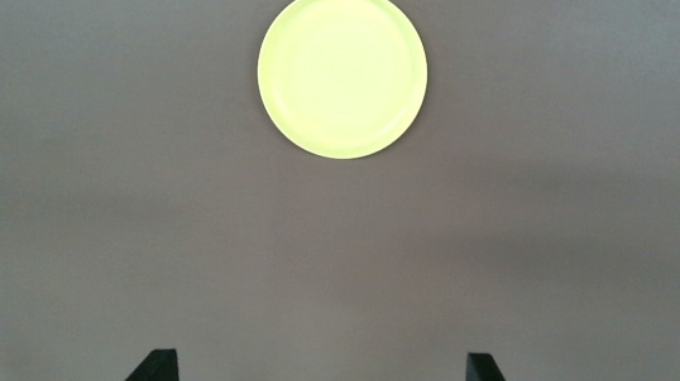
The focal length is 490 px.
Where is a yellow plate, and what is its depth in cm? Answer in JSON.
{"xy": [340, 59], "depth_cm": 54.3}
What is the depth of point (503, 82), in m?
0.551
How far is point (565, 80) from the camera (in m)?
0.549
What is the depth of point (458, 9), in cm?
52.8
